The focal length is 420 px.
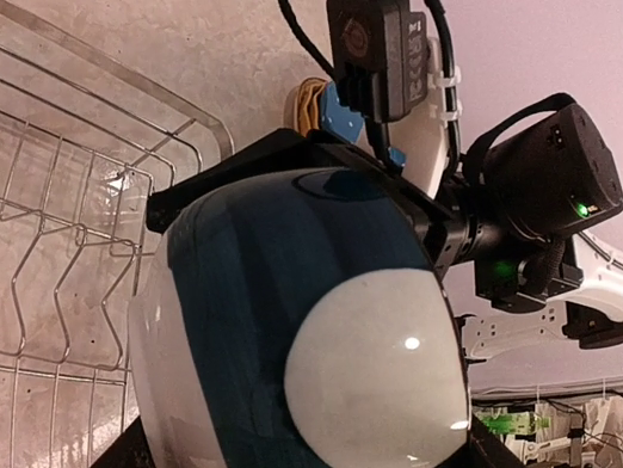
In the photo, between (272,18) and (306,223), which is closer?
(306,223)

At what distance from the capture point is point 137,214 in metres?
0.347

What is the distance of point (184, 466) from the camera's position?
73 mm

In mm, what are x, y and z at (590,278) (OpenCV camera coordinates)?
(227, 37, 291)

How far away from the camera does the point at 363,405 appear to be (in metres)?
0.069

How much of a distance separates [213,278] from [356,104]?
105 mm

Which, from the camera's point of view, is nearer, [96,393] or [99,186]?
[96,393]

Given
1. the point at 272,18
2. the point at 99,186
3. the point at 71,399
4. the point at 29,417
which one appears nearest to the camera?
the point at 29,417

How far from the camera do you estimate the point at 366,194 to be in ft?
0.301

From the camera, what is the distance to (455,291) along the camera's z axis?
2.896 feet

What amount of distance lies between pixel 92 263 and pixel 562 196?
1.060 ft

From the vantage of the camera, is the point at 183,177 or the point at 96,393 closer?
the point at 96,393

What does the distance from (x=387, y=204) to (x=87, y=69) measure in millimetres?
343

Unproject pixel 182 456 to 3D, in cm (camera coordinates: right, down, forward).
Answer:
(-2.5, 4.4, 7.3)

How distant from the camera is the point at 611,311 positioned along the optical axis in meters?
0.347

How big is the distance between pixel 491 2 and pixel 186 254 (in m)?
0.820

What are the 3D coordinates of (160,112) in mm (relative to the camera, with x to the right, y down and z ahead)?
(-148, -119, 384)

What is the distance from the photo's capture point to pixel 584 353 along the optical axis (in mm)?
738

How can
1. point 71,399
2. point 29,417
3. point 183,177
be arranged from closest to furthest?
point 29,417
point 71,399
point 183,177

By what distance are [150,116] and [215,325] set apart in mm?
354

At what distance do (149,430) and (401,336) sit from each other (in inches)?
2.18

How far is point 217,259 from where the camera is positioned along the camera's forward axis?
0.265 ft

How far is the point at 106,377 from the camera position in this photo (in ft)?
0.966
